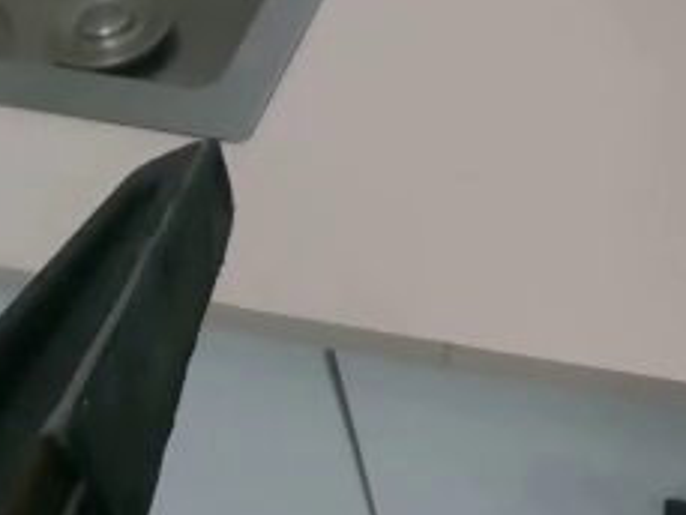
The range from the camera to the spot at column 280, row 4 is 414 mm.
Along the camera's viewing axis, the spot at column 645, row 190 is 339 mm out.
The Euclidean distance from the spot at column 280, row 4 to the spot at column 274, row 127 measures 69 mm.
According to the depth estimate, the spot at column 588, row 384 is 306 mm from the camera.
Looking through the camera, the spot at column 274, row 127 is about 375 mm away.
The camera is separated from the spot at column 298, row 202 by 353 mm.
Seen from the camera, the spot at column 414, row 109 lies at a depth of 372 mm.
